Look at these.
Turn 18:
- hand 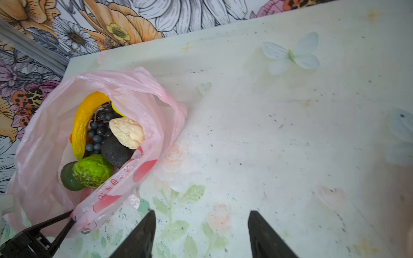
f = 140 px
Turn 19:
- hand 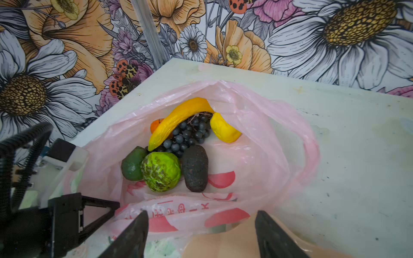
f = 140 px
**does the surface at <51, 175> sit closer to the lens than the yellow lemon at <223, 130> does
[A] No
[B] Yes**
B

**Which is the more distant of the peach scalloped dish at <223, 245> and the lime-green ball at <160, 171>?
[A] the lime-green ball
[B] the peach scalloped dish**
A

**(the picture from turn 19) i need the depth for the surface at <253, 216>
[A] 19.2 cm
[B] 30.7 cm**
A

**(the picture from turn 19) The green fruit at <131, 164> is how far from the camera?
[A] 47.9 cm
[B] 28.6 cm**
B

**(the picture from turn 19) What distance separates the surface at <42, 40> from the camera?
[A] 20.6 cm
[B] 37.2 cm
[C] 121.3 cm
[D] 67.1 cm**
B

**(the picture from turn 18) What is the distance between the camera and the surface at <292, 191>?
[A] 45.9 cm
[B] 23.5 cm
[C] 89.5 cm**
B

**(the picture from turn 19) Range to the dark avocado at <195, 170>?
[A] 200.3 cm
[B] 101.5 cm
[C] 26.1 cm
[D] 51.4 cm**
C

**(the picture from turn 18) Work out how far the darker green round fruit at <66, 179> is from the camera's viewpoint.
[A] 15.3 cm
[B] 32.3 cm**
B

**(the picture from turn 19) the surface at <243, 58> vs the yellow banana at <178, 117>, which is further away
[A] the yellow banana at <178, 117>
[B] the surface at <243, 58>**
B

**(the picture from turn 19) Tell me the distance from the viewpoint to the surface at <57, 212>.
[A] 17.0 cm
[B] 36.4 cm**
A

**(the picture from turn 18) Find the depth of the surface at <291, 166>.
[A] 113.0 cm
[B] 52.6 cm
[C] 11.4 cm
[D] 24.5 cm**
D

